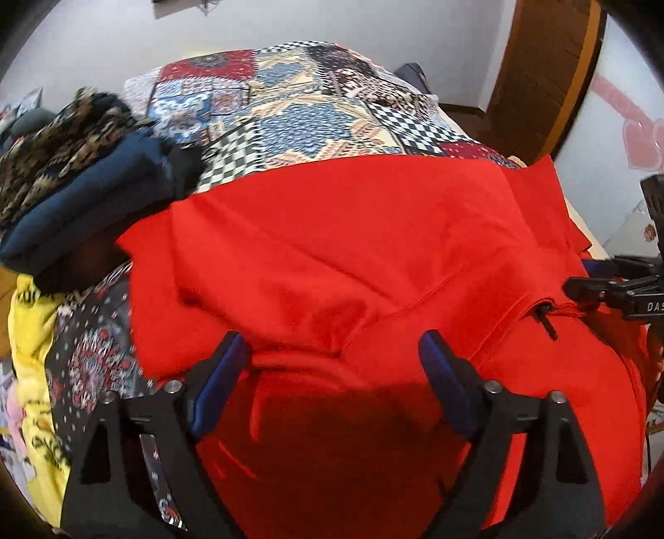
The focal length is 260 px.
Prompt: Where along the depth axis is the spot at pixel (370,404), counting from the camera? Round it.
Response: I'd say 10 centimeters.

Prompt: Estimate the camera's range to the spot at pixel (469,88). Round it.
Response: It's about 144 centimeters away.

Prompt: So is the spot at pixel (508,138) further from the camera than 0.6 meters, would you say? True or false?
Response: true

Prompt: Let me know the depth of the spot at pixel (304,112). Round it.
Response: The spot at pixel (304,112) sits about 29 centimeters away.

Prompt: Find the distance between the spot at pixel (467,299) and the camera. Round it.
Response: About 13 centimeters from the camera.

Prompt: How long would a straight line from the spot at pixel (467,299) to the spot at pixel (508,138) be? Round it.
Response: Close to 215 centimeters.

